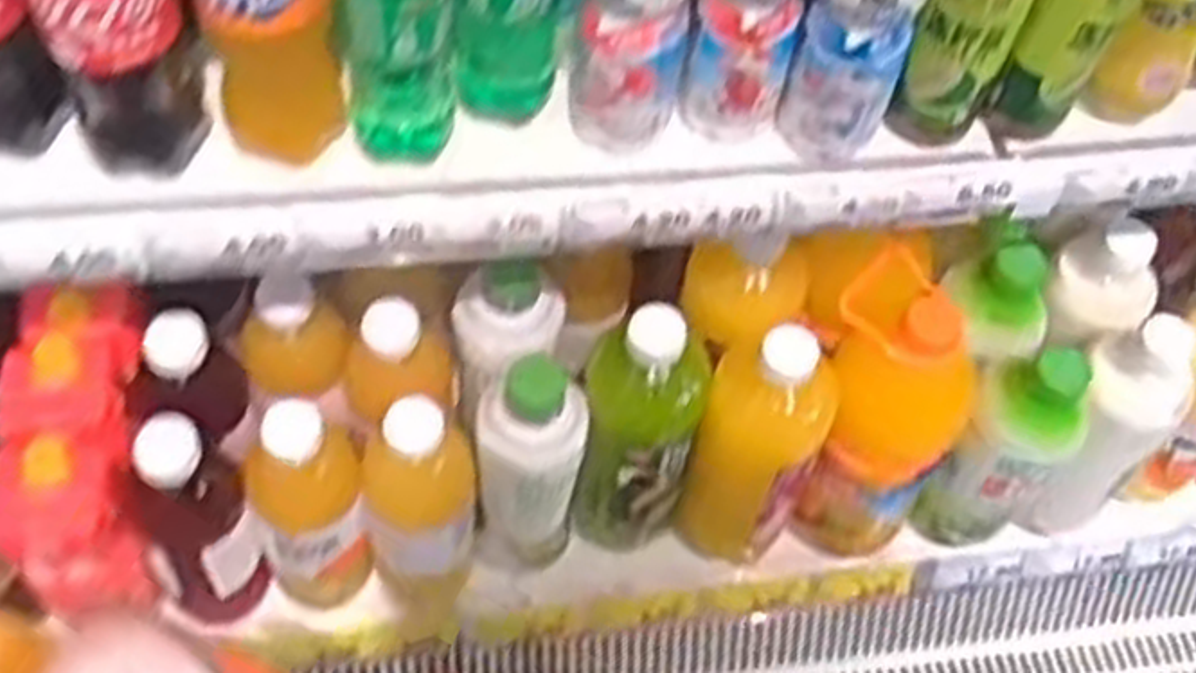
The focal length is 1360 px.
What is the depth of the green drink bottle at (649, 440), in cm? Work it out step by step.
Edge pixels: (661, 301), (612, 550)
Physical span ≈ 18.9 cm
Span in pixels = √((661 − 612)² + (550 − 301)²) = 254 px
Depth = focal length × physical span / span in pixels = 1360 × 18.9 / 254 = 101.2 cm
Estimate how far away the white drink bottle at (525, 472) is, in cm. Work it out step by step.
Edge pixels: (550, 355), (512, 557)
Physical span ≈ 14.7 cm
Span in pixels = √((550 − 512)² + (557 − 355)²) = 206 px
Depth = focal length × physical span / span in pixels = 1360 × 14.7 / 206 = 97.0 cm
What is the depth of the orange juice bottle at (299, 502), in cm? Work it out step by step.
Edge pixels: (292, 397), (318, 608)
Physical span ≈ 15.4 cm
Span in pixels = √((318 − 292)² + (608 − 397)²) = 213 px
Depth = focal length × physical span / span in pixels = 1360 × 15.4 / 213 = 98.3 cm
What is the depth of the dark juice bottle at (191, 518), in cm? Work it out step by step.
Edge pixels: (160, 411), (230, 622)
Physical span ≈ 15.7 cm
Span in pixels = √((230 − 160)² + (622 − 411)²) = 222 px
Depth = focal length × physical span / span in pixels = 1360 × 15.7 / 222 = 96.2 cm
